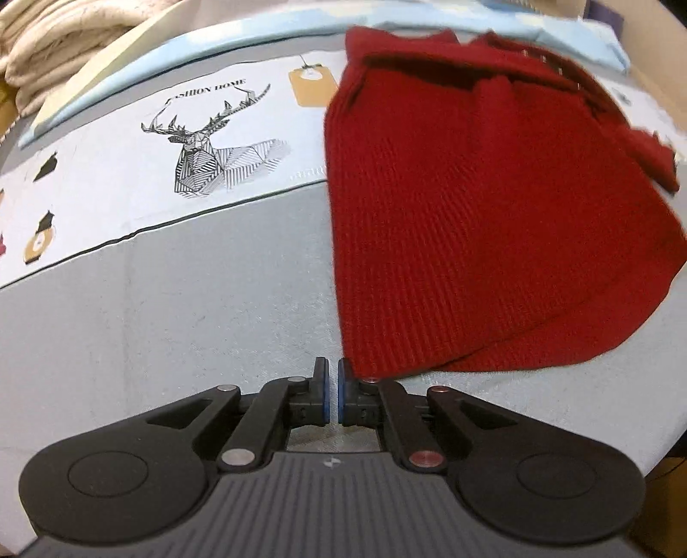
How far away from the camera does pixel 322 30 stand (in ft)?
1.52

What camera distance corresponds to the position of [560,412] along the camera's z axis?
0.18 meters

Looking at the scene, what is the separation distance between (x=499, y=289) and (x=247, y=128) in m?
0.30

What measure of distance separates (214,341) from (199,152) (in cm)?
21.3

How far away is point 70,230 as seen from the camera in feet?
0.86

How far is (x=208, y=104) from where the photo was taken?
34.8 cm

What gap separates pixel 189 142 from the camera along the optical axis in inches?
12.22

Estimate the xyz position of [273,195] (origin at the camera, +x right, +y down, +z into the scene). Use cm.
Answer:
(-5.4, -7.8, 26.6)

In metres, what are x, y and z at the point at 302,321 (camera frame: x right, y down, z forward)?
(-0.022, 0.024, 0.214)

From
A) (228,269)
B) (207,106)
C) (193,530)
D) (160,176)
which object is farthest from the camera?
(207,106)

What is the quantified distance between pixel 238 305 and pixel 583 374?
0.27 m

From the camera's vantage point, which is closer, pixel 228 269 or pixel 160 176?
pixel 228 269

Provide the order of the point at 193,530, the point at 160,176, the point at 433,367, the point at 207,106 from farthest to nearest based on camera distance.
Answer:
1. the point at 207,106
2. the point at 160,176
3. the point at 433,367
4. the point at 193,530

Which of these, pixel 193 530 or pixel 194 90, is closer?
pixel 193 530

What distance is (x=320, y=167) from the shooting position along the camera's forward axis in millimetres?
280

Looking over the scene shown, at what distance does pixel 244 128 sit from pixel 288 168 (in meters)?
0.09

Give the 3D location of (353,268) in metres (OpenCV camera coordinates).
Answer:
(0.012, -0.011, 0.213)

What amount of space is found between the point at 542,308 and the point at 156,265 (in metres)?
0.31

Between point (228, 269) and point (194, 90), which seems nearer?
point (228, 269)

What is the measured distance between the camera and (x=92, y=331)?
212mm

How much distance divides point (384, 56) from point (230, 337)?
351 millimetres

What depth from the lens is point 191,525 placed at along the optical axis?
0.04 metres

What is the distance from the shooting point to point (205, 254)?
0.790ft
